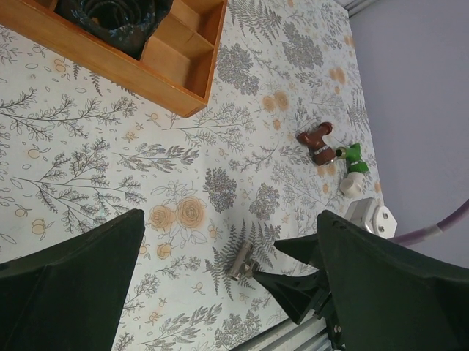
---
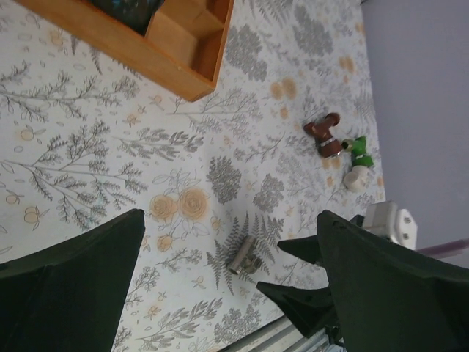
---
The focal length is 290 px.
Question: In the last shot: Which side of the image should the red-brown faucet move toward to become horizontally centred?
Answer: left

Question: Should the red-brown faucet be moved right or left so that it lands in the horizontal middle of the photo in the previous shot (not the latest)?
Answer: left

